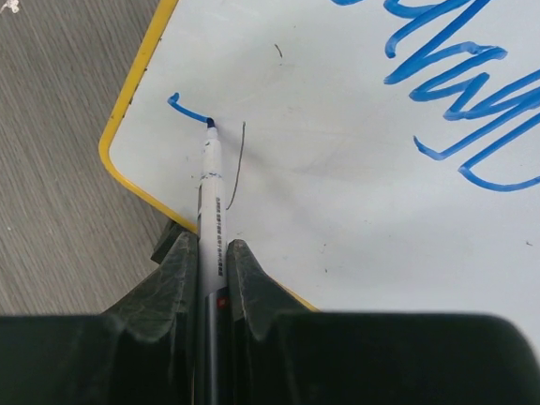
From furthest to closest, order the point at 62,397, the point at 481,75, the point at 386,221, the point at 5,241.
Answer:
the point at 5,241, the point at 386,221, the point at 481,75, the point at 62,397

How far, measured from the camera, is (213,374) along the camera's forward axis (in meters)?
0.10

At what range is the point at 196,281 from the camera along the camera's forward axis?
11.2 centimetres

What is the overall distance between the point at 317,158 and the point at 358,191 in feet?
0.07

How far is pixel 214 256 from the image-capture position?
12.4 centimetres

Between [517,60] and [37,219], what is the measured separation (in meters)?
0.24

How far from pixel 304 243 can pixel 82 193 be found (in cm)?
13.2

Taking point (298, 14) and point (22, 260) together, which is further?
point (22, 260)

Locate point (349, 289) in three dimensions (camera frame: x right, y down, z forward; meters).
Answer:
(0.042, 0.047, 0.225)

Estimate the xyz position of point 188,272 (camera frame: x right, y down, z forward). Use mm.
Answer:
(-22, 19, 106)

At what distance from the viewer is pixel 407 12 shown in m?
0.12

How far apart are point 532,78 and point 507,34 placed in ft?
0.05

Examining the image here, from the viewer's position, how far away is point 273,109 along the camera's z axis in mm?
159

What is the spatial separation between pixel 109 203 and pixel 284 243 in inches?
4.24

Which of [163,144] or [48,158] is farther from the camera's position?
[48,158]

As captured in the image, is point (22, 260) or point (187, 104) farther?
point (22, 260)

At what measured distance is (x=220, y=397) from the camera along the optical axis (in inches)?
3.66

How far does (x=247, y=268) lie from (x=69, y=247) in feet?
0.54

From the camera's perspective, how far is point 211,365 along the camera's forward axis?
9.8 centimetres

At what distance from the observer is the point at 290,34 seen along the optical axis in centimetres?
13.7

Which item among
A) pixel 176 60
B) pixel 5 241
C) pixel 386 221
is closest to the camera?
pixel 176 60

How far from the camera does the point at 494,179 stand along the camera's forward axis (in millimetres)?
155

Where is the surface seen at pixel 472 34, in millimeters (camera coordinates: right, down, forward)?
(58, -49, 124)
